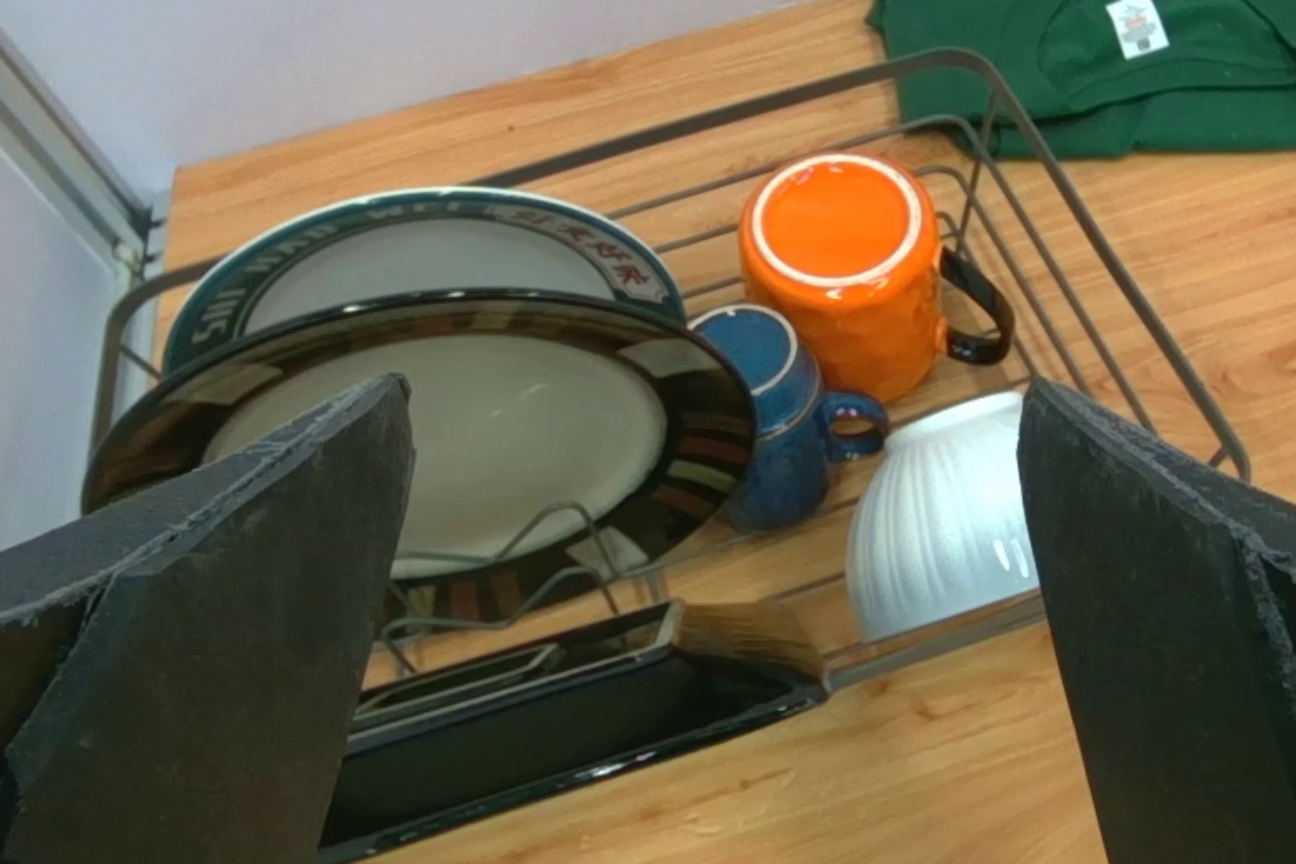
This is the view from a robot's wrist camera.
If a printed copy of the photo were rotated by 180 degrees twice, where would the dish rack @ column 1018, row 226 be, left or right?
a. left
b. right
b. right
In image coordinates where y increases downward, which object has the bigger y value: the orange mug @ column 848, row 262 or the blue mug @ column 804, row 446?
a. the orange mug
b. the blue mug
b. the blue mug
Moving the orange mug @ column 848, row 262 which way, right or left, would make it less off-centre in the picture?
a. right
b. left
b. left
If the round plate @ column 447, row 237 were pushed sideways toward the image's middle, would it go left or right?
a. left
b. right
b. right
